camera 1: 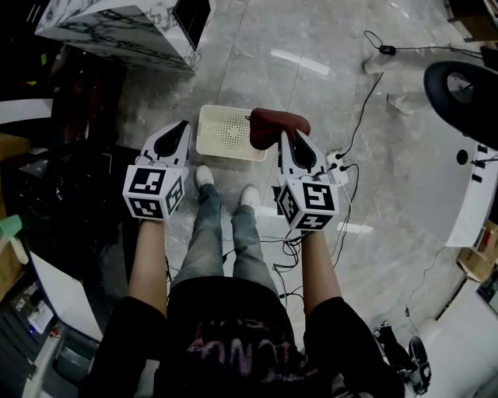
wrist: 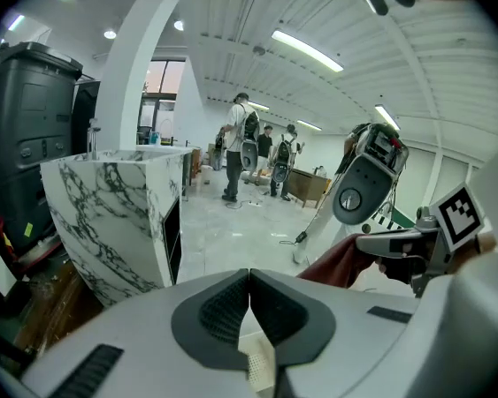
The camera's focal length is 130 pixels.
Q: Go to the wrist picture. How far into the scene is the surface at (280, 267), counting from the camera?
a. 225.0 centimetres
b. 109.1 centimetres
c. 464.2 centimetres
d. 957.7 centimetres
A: b. 109.1 centimetres
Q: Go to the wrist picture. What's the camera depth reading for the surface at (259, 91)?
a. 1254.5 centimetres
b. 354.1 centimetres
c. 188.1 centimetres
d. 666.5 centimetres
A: b. 354.1 centimetres
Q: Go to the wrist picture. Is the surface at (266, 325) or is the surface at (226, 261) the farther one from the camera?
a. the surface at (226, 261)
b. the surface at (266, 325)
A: a. the surface at (226, 261)
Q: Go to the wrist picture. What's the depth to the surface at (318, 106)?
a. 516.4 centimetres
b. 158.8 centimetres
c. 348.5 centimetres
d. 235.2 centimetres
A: c. 348.5 centimetres
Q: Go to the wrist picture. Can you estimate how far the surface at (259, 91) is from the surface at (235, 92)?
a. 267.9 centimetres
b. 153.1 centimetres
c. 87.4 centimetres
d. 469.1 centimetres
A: c. 87.4 centimetres
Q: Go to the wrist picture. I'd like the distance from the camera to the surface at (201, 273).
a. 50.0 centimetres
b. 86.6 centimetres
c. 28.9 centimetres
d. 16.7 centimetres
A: b. 86.6 centimetres
